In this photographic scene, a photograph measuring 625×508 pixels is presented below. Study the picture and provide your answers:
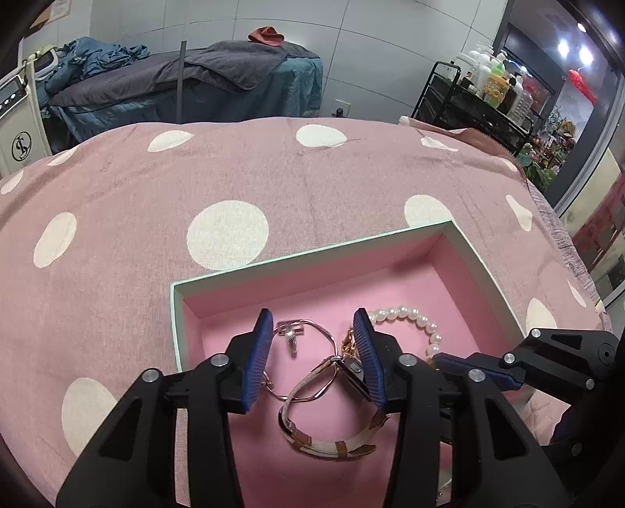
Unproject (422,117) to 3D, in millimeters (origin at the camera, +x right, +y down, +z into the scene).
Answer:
(475, -582, 840)

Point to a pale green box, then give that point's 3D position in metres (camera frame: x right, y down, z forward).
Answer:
[312,256], at (0.000, 0.002, 0.133)

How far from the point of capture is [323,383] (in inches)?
5.19

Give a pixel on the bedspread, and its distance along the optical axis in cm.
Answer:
[234,176], 22.3 cm

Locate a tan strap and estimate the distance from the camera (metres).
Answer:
[332,441], 0.110 metres

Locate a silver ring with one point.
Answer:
[291, 335]

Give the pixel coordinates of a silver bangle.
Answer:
(312,344)

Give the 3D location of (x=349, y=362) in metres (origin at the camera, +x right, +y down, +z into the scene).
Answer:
(0.019, 0.056, 0.112)

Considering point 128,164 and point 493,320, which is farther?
point 128,164

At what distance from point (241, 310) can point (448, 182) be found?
0.946ft

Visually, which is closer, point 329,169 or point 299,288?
point 299,288

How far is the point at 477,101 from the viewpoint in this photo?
0.524 meters

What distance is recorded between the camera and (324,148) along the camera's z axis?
27.5 centimetres

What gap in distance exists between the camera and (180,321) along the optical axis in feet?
0.341

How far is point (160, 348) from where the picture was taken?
120mm

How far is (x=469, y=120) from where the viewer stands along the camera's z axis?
0.582 metres

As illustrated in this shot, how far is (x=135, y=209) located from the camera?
0.177 meters

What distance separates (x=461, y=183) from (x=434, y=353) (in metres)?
0.241

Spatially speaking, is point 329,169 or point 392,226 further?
point 329,169

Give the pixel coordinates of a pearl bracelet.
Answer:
(414, 318)

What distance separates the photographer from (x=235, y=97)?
0.568 meters

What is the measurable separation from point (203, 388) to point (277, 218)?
159 millimetres

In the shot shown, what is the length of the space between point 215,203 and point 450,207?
0.823 ft
